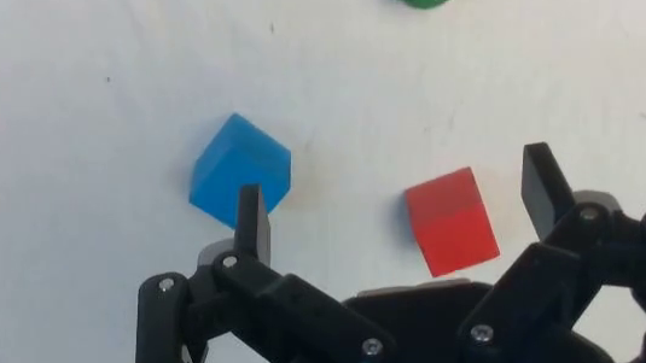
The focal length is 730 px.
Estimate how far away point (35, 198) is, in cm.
54.4
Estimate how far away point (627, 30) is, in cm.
46.1
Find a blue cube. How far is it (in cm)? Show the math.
Position in the image: (243, 156)
Edges: (213, 216), (269, 137)
Apparent span = √((269 − 213)² + (216 − 137)²) = 97 px
Real span ≈ 6.7 cm
Distance from the camera = focal length × real span ÷ apparent span = 730 × 6.7 ÷ 97 = 50.4 cm
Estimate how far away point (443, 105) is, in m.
0.494
